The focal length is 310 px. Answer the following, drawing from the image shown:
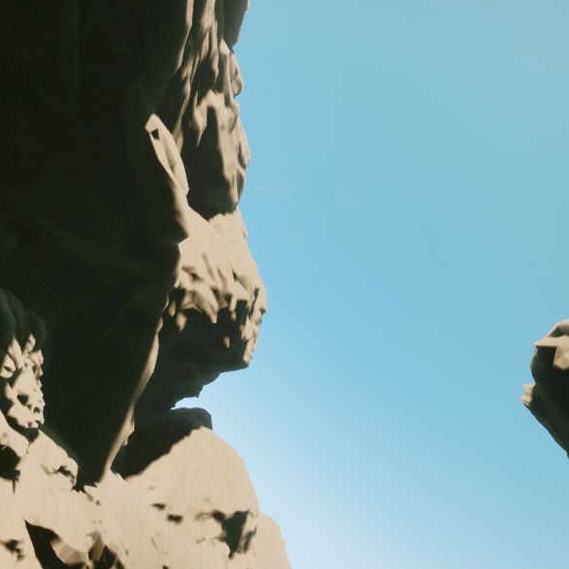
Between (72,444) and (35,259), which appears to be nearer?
(35,259)

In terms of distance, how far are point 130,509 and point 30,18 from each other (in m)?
25.0

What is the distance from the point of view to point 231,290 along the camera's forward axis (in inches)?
1445

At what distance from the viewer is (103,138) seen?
17646mm

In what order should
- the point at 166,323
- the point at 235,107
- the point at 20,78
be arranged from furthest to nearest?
the point at 235,107 > the point at 166,323 > the point at 20,78

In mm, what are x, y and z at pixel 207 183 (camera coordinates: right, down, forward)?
(-11087, -14207, 44381)

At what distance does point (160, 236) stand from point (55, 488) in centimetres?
1529

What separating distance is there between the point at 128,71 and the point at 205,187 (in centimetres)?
2747

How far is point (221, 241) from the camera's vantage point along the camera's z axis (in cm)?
3872

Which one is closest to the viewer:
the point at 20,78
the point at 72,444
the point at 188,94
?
the point at 20,78

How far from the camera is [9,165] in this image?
1421cm

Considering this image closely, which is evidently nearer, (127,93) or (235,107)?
(127,93)

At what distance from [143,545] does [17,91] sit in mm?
24833

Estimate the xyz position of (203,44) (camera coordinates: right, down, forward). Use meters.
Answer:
(-8.32, -24.17, 32.04)

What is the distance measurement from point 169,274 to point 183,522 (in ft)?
75.8

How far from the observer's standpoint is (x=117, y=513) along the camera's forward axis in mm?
17230

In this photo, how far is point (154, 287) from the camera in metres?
23.3

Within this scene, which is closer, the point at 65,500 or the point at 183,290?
the point at 65,500

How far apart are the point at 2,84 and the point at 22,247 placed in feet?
24.9

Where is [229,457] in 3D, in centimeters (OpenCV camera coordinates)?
(-665, 2060, 3662)

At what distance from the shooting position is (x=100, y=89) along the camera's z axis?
16.4 meters

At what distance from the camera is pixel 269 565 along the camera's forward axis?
4838cm

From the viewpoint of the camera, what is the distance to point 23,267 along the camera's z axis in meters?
15.6
